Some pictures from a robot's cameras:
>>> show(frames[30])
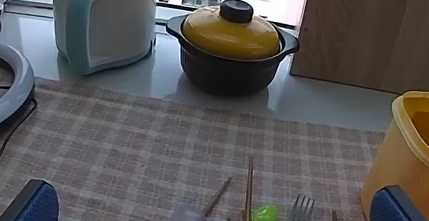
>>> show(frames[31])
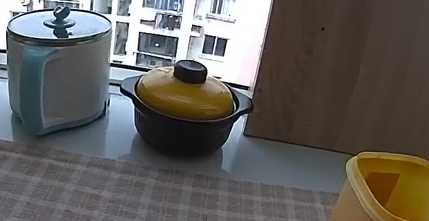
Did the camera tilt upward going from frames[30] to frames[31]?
yes
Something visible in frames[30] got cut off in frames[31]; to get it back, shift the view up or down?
down
